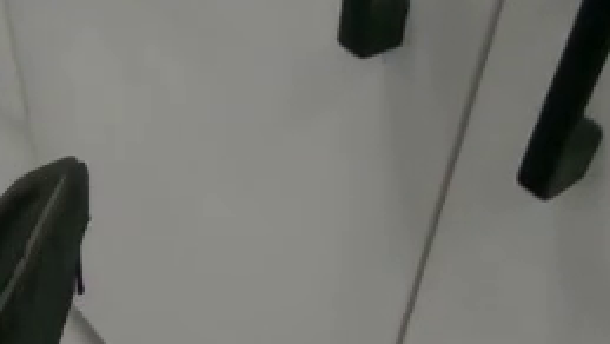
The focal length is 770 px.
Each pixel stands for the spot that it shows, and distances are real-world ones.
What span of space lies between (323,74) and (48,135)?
1.204 feet

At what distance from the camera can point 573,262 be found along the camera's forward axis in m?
0.242

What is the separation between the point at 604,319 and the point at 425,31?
10.9cm

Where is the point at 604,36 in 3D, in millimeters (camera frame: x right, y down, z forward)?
(69, -31, 176)

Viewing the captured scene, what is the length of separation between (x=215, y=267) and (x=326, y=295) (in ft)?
0.358

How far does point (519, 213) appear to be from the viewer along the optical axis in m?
0.252

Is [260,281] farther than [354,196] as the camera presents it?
Yes

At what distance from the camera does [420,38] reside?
25.7cm

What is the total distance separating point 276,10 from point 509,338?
15.7cm

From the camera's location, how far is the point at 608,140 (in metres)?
0.215

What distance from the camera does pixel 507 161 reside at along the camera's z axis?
0.813 feet

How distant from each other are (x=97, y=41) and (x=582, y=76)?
0.341 meters

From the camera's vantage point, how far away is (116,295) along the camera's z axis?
63.9 centimetres

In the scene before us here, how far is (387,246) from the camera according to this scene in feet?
1.040

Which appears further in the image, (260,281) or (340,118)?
(260,281)

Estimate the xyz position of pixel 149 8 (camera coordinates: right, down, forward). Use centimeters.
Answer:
(-7.8, -8.3, 39.6)

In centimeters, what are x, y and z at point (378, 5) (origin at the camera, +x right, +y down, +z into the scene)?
(2.3, -5.3, 24.7)

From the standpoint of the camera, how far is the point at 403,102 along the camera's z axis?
0.905ft

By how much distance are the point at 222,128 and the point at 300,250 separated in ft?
0.237

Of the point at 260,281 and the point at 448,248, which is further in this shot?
the point at 260,281

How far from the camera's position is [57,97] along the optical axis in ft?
1.822
